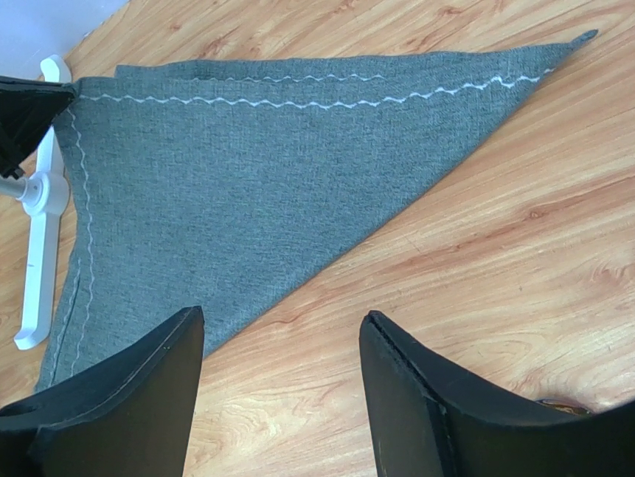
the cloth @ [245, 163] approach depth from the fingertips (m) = 0.282
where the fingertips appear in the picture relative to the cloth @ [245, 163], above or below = below
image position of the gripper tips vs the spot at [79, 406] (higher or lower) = higher
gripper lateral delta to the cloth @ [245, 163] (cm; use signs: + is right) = -3.4
